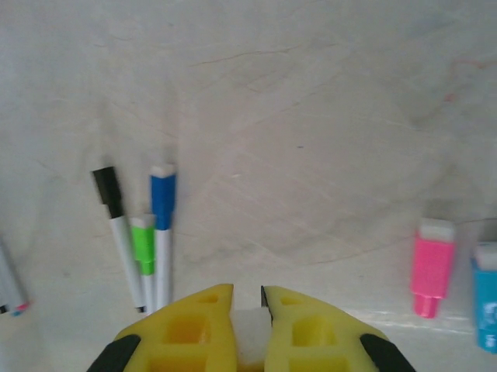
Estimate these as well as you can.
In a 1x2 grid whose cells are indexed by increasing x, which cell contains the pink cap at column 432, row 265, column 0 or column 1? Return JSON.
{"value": "column 1"}
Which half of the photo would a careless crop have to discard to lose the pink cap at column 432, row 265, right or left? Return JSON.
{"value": "right"}
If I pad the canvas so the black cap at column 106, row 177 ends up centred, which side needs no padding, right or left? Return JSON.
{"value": "right"}
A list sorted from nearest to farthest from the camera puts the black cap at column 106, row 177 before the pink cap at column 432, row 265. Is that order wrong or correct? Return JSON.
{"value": "wrong"}
